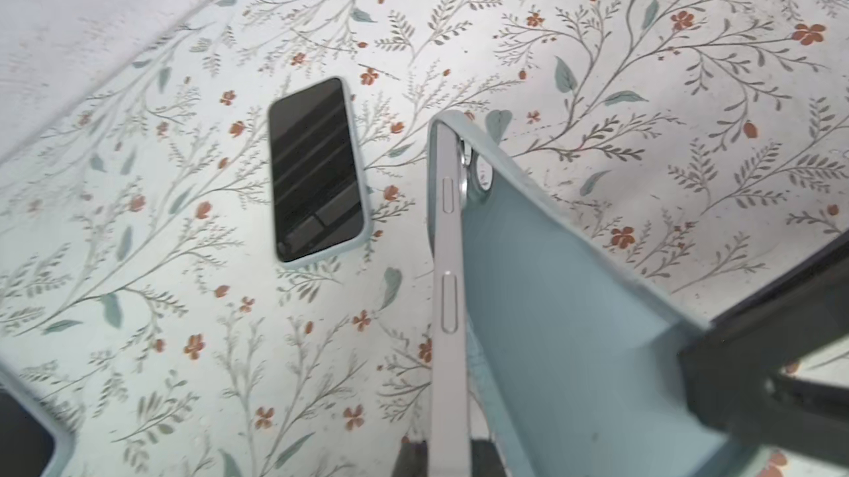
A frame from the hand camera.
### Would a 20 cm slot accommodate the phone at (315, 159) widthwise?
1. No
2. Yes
2.

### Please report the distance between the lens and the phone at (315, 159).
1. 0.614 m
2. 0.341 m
2.

